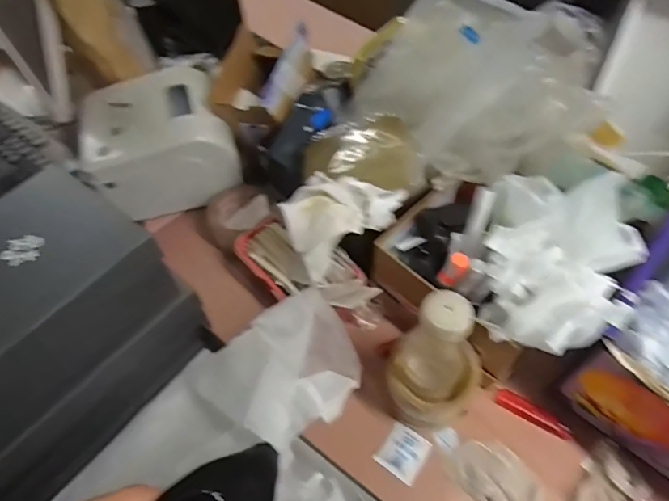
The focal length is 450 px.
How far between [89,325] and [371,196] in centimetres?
31.4

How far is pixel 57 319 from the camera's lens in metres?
0.37

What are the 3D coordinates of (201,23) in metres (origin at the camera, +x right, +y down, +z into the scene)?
(-0.261, -0.445, 0.880)

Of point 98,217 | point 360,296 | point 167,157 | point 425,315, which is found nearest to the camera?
point 425,315

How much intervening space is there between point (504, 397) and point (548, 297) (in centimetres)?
16.0

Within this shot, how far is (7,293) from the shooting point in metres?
0.39

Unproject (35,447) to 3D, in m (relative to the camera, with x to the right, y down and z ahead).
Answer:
(-0.285, 0.188, 0.430)

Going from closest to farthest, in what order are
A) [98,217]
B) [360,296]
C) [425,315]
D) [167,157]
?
[425,315], [98,217], [360,296], [167,157]

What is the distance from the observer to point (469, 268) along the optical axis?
433mm

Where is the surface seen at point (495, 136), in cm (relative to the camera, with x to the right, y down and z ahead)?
(18.0, -12.8, 50.6)

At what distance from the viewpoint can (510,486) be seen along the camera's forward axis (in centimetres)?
45.1

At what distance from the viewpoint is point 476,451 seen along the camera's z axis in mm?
472

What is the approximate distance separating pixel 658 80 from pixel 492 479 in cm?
51.3

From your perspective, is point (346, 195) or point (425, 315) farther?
point (346, 195)

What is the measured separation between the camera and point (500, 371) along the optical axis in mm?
479

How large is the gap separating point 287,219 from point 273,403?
0.20 m

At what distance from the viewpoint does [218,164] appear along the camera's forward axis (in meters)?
0.63

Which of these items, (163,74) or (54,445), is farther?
(163,74)

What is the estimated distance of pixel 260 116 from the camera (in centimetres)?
61.5

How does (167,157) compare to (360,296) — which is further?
(167,157)

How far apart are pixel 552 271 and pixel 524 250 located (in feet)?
0.10

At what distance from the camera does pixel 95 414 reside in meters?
0.48

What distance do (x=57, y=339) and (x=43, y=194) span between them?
0.483 feet
